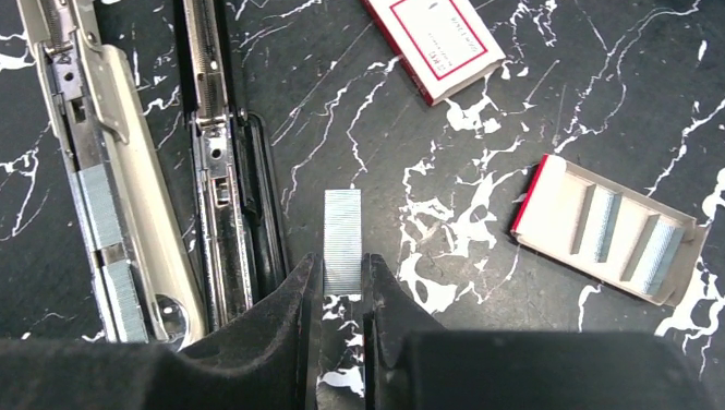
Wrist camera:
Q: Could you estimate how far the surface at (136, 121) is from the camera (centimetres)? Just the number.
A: 21.5
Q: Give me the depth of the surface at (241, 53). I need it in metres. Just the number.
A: 0.226
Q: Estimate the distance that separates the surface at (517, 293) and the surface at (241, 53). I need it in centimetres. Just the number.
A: 16.9
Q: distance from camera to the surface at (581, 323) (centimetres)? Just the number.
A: 20.4
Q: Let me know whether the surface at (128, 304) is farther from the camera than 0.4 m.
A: No.
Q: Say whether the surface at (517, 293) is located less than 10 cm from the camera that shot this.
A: No.
